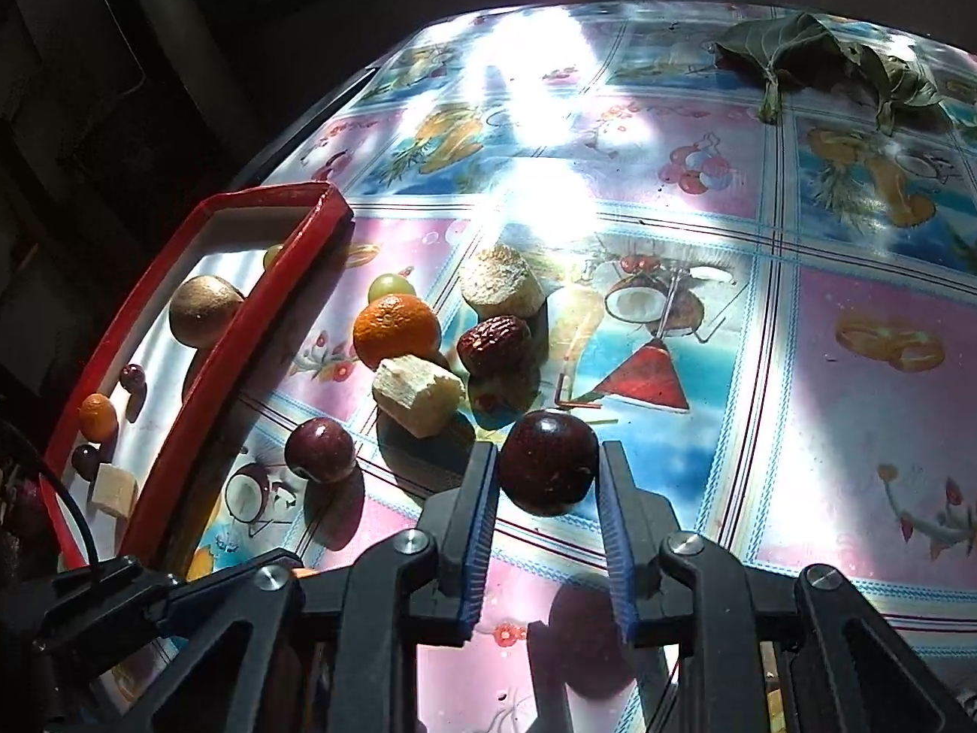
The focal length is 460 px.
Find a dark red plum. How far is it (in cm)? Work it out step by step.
Location: (548, 461)
Endpoints: (523, 509), (573, 416)
Size in pixels = sqrt((573 - 523)^2 + (509 - 416)^2) = 106 px
Actual size ≈ 2.8 cm
Distance from the camera = focal length * actual size / size in pixels = 460 * 2.8 / 106 = 12.2 cm
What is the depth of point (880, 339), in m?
0.152
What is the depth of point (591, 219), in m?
0.224
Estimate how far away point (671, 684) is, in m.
0.106
